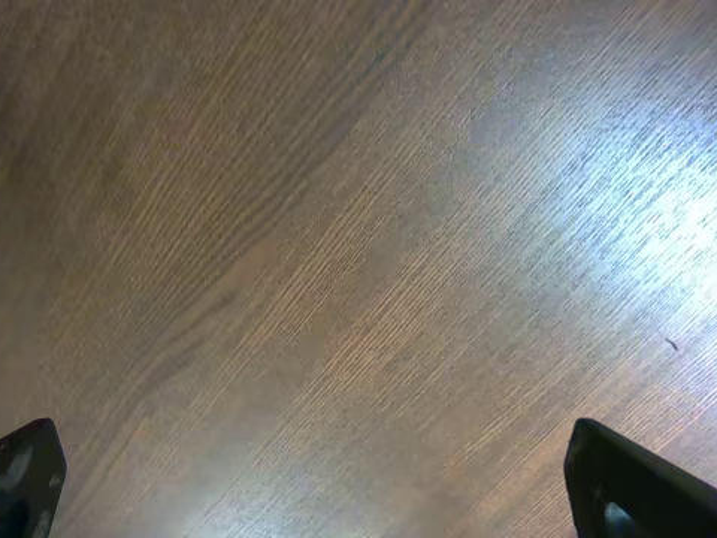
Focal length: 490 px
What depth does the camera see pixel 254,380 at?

29.3 cm

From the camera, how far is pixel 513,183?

26.1 cm

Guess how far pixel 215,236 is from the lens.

25.9 cm

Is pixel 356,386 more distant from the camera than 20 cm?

Yes

